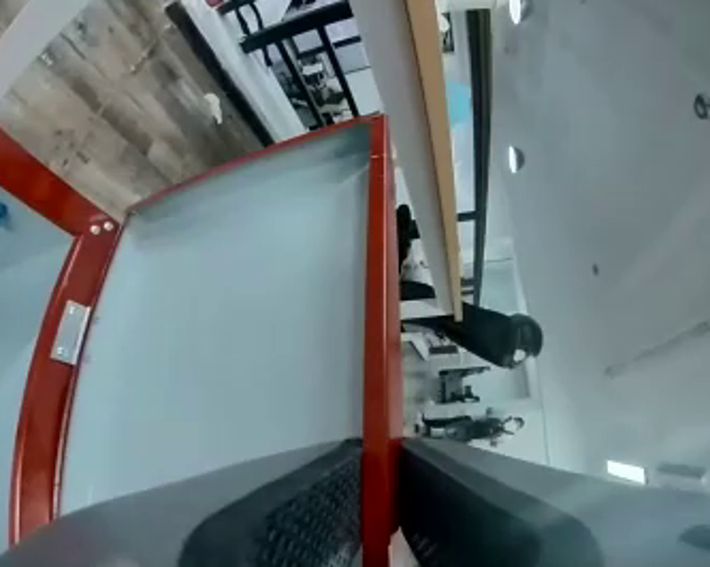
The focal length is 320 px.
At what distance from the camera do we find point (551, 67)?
3766 millimetres

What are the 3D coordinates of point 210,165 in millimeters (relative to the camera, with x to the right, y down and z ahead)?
(-519, -420, 1068)

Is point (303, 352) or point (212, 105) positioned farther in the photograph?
point (212, 105)

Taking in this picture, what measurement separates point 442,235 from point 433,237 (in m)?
0.019

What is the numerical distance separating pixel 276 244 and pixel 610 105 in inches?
179.70

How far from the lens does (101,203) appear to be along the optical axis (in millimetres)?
657

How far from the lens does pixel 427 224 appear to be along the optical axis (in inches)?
22.44

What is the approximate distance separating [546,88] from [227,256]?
18.840 feet

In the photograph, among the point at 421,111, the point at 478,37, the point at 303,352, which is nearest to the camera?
the point at 303,352

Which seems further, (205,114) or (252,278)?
(205,114)

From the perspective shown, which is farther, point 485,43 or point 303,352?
point 485,43

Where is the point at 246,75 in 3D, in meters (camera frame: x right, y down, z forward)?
(-0.446, -0.834, 1.143)

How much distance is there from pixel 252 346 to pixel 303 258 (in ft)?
0.143

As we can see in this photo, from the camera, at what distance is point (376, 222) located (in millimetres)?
128

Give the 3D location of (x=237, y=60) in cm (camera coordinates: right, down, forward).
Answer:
(-46.4, -86.1, 107.8)

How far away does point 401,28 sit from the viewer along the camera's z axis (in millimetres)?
246

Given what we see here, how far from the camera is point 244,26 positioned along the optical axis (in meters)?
1.034

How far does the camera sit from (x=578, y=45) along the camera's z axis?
10.000ft

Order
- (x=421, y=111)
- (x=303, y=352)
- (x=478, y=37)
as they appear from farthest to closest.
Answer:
(x=478, y=37) → (x=421, y=111) → (x=303, y=352)

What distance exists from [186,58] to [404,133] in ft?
3.375

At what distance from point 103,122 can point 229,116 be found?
60.7 centimetres

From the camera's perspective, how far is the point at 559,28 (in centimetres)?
327.6

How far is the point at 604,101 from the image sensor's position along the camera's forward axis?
9.645 ft
